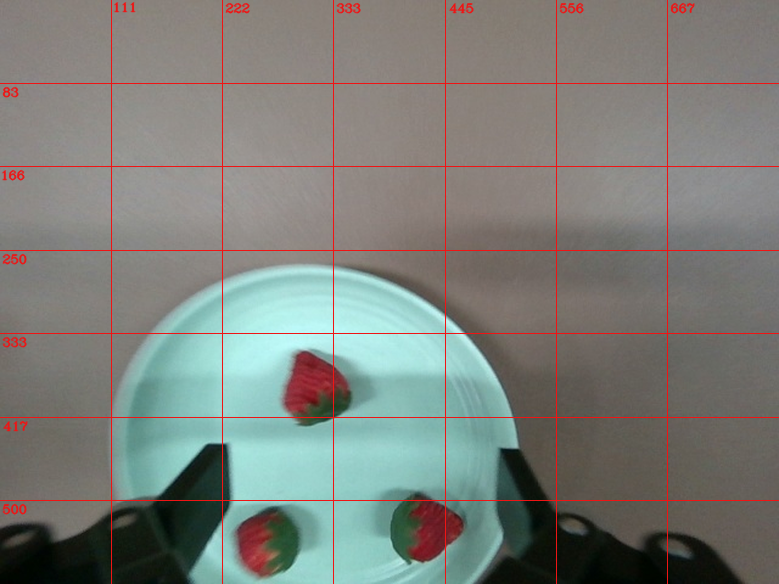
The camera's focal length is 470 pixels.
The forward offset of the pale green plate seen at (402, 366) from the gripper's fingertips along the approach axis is 77 millimetres.
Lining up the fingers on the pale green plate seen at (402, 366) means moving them 15 millimetres right and 20 millimetres up.
